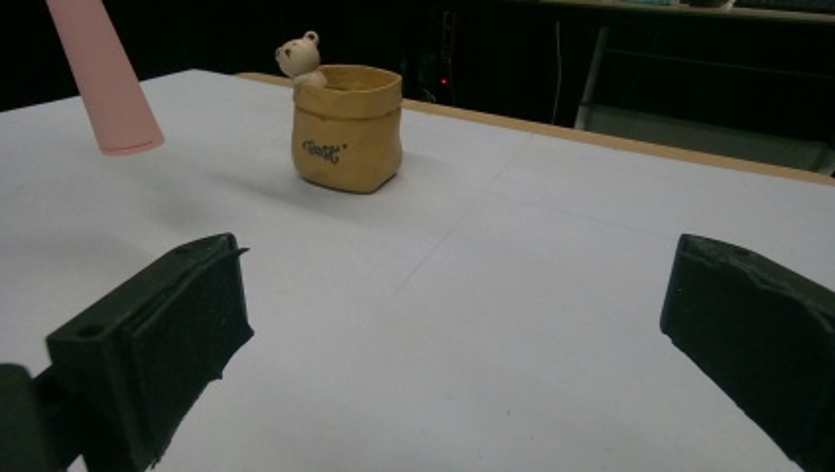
To reach the pink handle, which way would the tan pot located at x=345, y=117 need to slide across the image, right or left?
Answer:
left
Is the tan pot located at x=345, y=117 wider than what fits between fingers that open to 18 centimetres? Write 1 for yes and 0 for no.
Answer:
0
